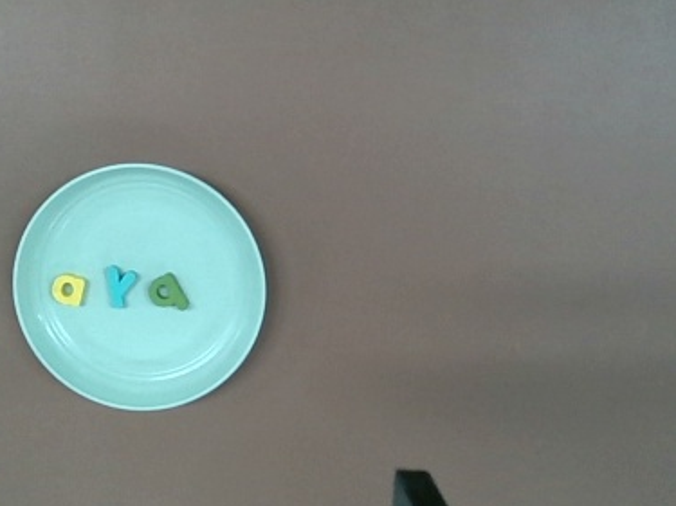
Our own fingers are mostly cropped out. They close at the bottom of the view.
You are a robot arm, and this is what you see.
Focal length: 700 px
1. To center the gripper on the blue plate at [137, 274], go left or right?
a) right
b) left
b) left
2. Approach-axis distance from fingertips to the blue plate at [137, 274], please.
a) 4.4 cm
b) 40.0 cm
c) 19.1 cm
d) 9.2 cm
b) 40.0 cm
